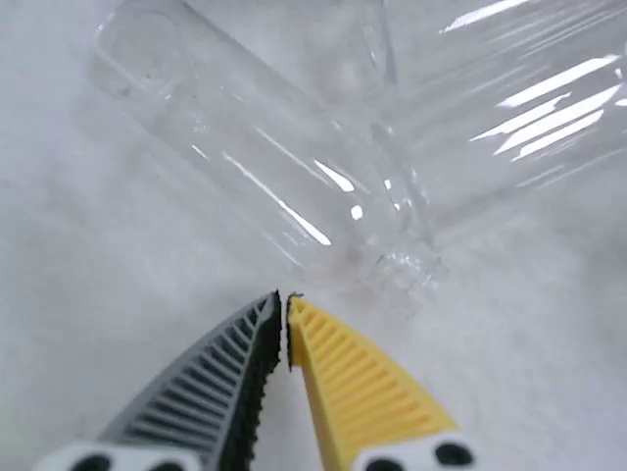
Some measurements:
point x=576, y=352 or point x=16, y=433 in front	point x=576, y=352
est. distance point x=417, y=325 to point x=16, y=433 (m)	0.152
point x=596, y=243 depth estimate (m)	0.143
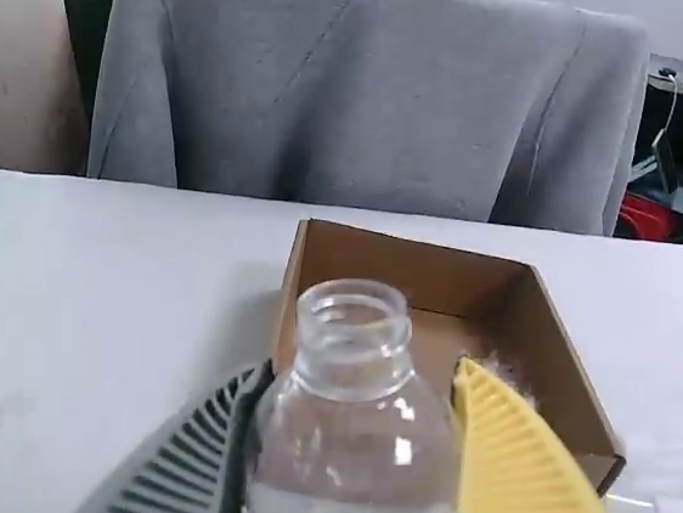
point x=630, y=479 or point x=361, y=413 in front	point x=361, y=413
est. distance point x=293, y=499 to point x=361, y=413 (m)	0.020
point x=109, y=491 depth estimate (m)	0.084
